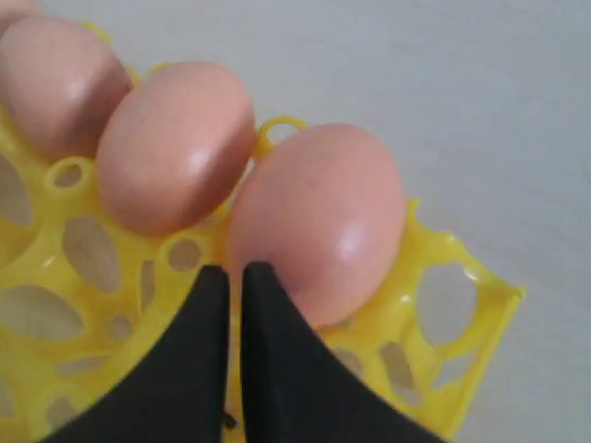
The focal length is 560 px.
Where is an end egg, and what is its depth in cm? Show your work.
Pixel: (320, 218)
Opposite edges: (253, 170), (391, 265)
Size in the image = √((391 − 253)² + (265 − 170)²) = 168 px
Real size ≈ 4.1 cm
Distance from the camera = focal length × real size ÷ size in the image = 560 × 4.1 ÷ 168 = 13.7 cm
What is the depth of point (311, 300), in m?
0.13
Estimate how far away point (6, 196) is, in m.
0.21
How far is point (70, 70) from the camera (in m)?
0.17
